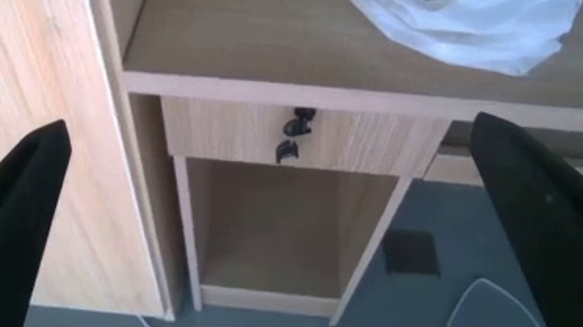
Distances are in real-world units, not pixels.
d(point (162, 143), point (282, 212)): 19.6 in
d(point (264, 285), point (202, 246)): 5.7 in
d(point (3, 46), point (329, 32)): 12.6 in
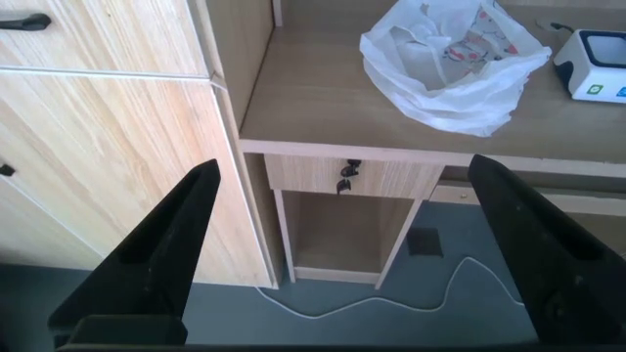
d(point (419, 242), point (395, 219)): 16.6 in
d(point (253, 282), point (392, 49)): 31.9 in
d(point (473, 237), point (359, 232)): 18.1 in
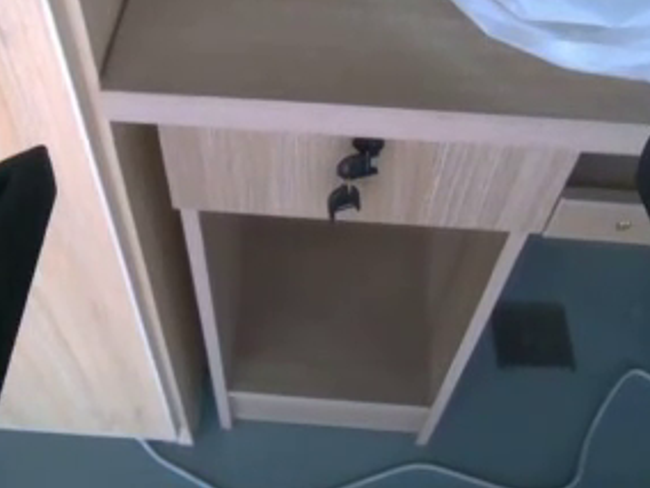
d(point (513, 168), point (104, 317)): 17.0 in
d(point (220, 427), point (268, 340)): 6.1 in
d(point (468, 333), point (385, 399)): 9.8 in
